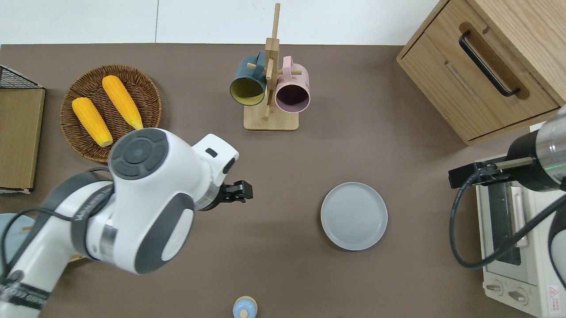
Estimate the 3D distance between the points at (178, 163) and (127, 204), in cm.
7.2
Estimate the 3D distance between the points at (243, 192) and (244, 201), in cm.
9.0
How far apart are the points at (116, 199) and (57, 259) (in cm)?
12.5
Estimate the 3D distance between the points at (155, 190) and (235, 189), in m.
0.233
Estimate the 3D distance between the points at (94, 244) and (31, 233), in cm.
8.0
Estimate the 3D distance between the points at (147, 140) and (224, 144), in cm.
16.7
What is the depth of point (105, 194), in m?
0.379
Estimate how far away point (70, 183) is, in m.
0.386
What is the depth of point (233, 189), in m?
0.579
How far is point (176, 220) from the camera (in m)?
0.375
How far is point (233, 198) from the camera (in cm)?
60.9
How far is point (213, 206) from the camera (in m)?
0.550
